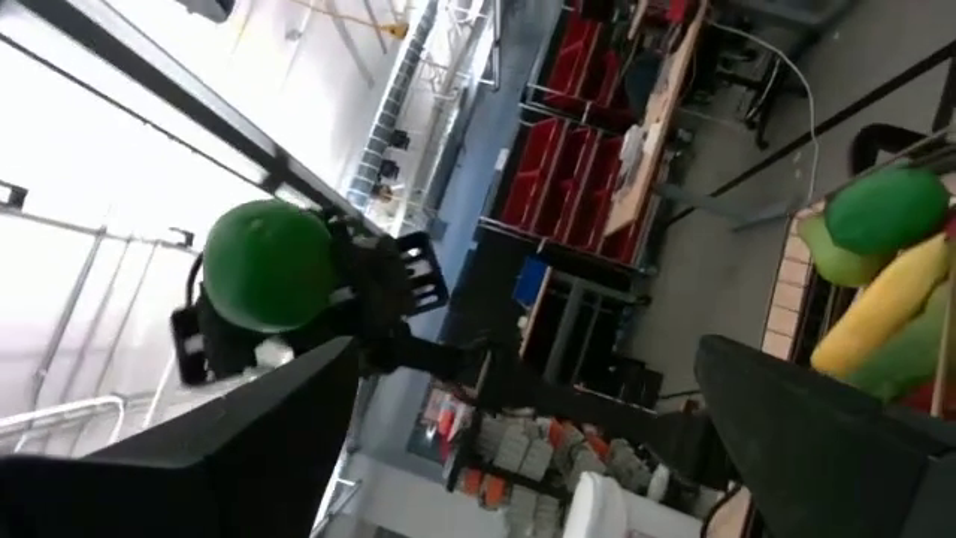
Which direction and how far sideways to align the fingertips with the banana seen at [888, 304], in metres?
0.297m to the right

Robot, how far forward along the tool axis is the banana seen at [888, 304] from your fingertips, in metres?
Around 0.235m

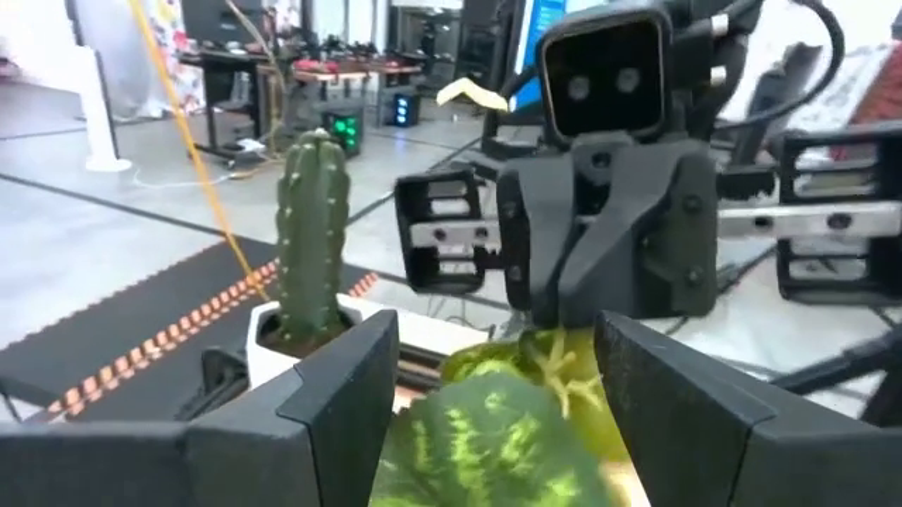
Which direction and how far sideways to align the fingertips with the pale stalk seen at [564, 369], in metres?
0.017m to the right

